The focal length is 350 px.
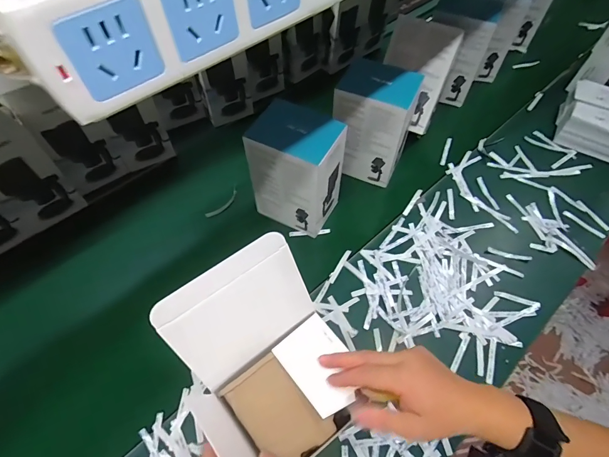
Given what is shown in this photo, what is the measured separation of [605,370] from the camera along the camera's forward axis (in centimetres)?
124.8

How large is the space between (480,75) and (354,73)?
1.834 ft

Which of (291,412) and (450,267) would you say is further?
(450,267)

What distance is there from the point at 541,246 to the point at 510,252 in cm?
7.3

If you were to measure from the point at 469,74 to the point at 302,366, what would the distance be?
85.7cm

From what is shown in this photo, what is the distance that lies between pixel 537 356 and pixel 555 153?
2.772 feet

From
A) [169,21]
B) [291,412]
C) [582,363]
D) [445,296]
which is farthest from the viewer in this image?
[582,363]

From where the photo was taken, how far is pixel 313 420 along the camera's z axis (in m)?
0.38

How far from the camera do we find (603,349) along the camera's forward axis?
1275 mm

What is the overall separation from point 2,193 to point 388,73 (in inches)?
29.95

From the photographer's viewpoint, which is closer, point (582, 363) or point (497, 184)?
point (497, 184)

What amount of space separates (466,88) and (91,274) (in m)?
1.01

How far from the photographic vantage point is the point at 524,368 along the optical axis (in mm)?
1276

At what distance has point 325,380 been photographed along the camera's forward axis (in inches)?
15.41

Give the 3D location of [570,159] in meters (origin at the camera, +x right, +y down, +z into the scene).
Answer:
(0.660, -0.171, 0.848)

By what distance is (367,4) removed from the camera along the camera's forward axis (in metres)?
0.94

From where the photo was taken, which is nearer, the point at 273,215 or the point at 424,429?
the point at 424,429

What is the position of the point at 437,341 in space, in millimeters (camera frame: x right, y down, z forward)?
(244, 206, 633)

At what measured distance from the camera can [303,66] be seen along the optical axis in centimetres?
101.4

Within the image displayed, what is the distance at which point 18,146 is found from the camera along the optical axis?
63.3cm

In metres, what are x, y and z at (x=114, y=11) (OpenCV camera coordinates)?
(-0.073, -0.083, 0.137)

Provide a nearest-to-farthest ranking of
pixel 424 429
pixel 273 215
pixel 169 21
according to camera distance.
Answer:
pixel 169 21 < pixel 424 429 < pixel 273 215

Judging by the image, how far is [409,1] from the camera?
1258 millimetres
